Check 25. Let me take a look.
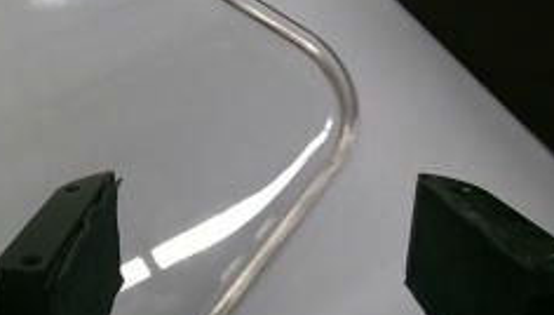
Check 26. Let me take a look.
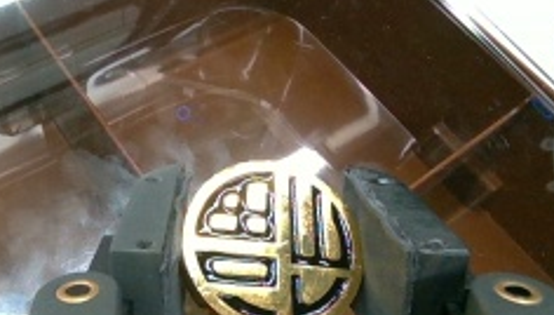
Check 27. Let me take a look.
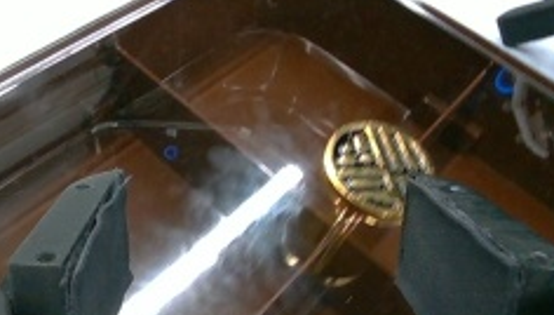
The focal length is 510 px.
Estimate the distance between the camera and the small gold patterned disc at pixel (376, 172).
10.1 inches

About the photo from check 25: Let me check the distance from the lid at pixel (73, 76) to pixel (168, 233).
2.9 inches

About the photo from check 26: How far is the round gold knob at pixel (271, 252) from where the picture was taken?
3.6 inches

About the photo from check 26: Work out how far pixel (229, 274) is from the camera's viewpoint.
3.5 inches

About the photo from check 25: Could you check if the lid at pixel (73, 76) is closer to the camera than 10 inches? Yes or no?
yes

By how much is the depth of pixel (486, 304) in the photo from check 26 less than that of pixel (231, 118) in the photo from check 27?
8.0 inches

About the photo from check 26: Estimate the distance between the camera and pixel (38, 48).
7.4 inches

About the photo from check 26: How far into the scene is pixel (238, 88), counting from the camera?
8.9 inches

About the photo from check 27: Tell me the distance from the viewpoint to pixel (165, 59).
10.2 inches

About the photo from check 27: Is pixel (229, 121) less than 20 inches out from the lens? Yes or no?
yes

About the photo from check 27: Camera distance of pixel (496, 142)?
10.7 inches

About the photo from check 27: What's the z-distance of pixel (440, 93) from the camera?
10.9 inches

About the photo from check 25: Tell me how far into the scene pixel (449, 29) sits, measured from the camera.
8.2 inches

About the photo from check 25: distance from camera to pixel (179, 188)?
6.7 inches

